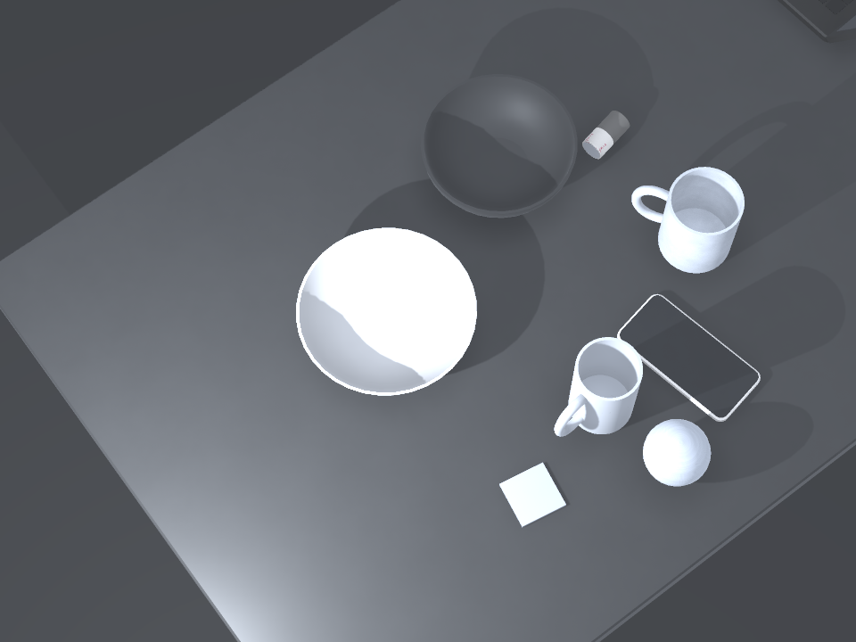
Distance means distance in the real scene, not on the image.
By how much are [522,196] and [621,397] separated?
0.959 feet

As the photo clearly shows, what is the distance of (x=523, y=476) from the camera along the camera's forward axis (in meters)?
1.766

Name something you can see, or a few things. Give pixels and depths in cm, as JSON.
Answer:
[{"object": "mug", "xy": [700, 211], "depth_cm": 187.1}, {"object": "ball", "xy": [677, 452], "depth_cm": 170.9}]

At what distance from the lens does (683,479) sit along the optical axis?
171.9 centimetres

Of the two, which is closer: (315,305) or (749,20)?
(315,305)

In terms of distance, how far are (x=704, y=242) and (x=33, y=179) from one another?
1.334m

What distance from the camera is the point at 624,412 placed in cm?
173.8

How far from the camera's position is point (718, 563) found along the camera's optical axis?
2512 mm

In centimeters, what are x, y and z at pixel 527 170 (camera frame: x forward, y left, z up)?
(189.2, -10.7, 16.2)

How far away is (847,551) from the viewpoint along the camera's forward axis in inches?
99.04

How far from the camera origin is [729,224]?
72.60 inches

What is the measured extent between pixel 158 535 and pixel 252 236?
80.3cm

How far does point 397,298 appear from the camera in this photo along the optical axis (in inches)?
72.41

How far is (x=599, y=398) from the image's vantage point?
1.690 meters

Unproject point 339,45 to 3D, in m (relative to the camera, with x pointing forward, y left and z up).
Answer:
(1.957, 0.099, 0.307)

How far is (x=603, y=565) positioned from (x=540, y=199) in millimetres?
394

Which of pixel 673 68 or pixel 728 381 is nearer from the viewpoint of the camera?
pixel 728 381
